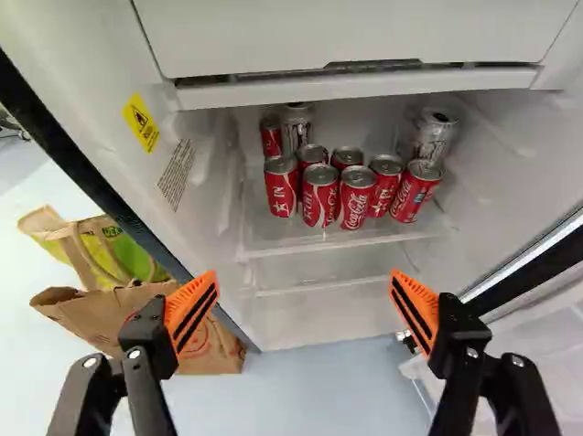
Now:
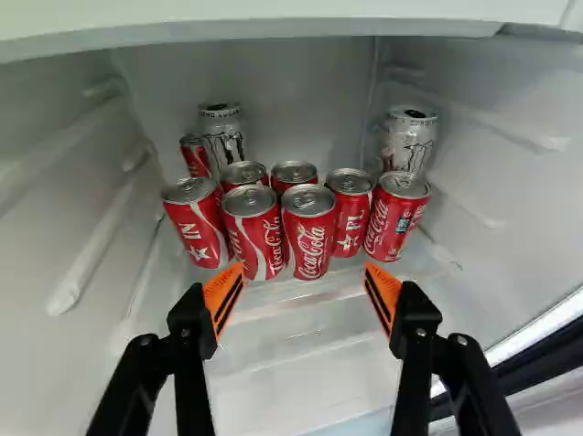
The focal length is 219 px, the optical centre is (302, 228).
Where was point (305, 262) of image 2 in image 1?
[350, 217]
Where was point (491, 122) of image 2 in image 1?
[493, 130]
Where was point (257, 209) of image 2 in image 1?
[326, 181]
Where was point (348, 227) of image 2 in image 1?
[381, 196]
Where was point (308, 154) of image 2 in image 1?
[353, 136]
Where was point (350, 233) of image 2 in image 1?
[381, 200]
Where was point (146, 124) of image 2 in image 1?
[236, 109]
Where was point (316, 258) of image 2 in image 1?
[358, 215]
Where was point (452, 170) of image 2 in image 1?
[463, 160]
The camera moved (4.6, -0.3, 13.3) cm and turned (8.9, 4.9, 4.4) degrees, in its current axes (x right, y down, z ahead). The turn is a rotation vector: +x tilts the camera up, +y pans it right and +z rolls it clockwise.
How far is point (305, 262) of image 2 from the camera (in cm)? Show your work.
In image 1: (350, 217)
Lens distortion: small
With the camera's turn undone = (350, 217) rotated by (-8.9, -4.9, -4.4) degrees = (331, 248)
Shift in x = 331 - 305 = 26 px
Pixels from centre = 331 - 302 = 29 px
Depth = (focal length * move right - pixels from centre * move ahead) / shift = (219 * 4.6 - 29 * 13.3) / 26 = (1007.4 - 385.7) / 26 = 621.7 / 26 = 23.9 cm
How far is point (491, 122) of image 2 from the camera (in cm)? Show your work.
In image 1: (493, 130)
Lens distortion: small
With the camera's turn undone = (493, 130) rotated by (-8.9, -4.9, -4.4) degrees = (447, 161)
Shift in x = 447 - 491 = -44 px
Pixels from centre = 447 - 302 = 145 px
Depth = (focal length * move right - pixels from centre * move ahead) / shift = (219 * 4.6 - 145 * 13.3) / (-44) = (1007.4 - 1928.5) / (-44) = -921.1 / (-44) = 20.9 cm
